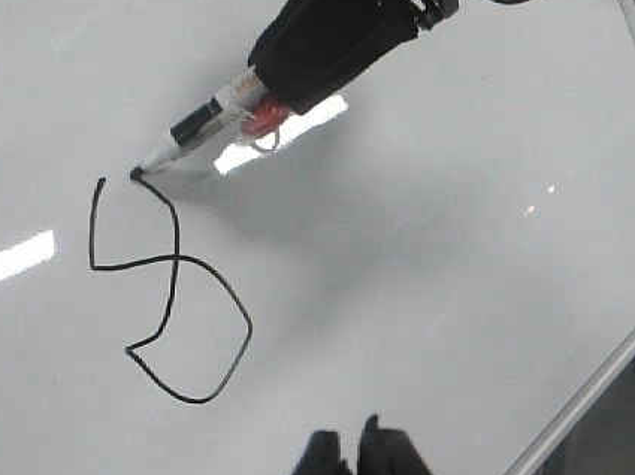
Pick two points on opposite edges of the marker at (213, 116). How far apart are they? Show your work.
Actual size ≈ 8.0 cm
Edge pixels: (130, 176), (260, 83)
Size in pixels = √((260 - 130)² + (176 - 83)²) = 160 px
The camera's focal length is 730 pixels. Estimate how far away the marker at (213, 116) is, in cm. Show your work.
Depth = focal length · actual size / size in pixels = 730 · 8.0 / 160 = 36.5 cm
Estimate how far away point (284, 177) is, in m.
0.417
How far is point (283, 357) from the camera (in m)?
0.407
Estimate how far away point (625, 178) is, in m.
0.647
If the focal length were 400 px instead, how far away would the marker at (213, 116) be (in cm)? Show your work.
Depth = focal length · actual size / size in pixels = 400 · 8.0 / 160 = 20.0 cm
